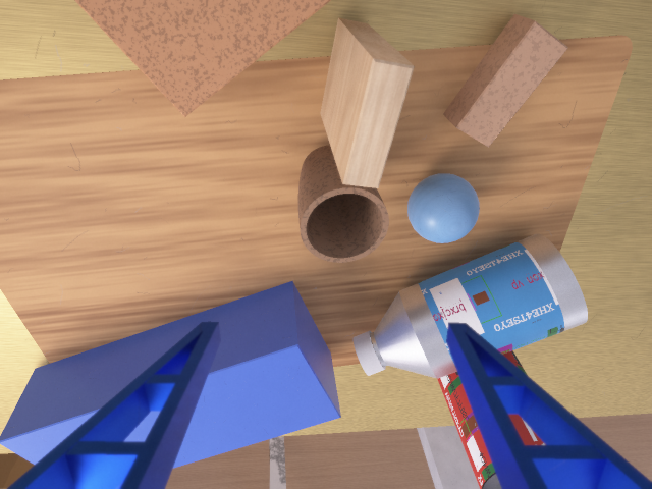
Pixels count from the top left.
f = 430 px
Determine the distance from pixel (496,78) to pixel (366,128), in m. 0.101m.
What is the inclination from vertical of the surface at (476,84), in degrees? 0°.
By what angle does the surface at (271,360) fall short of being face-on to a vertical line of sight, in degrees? 2°.
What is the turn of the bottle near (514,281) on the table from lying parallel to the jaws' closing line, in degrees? 25°.
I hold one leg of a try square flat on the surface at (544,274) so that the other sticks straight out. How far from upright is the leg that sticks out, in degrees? 60°.
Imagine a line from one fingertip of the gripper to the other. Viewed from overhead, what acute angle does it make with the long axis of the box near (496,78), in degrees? 60°.
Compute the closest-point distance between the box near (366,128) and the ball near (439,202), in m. 0.057m.
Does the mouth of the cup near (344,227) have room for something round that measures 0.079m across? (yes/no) No.
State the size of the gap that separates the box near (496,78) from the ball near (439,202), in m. 0.023m.
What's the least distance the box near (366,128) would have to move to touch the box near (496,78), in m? 0.056m.
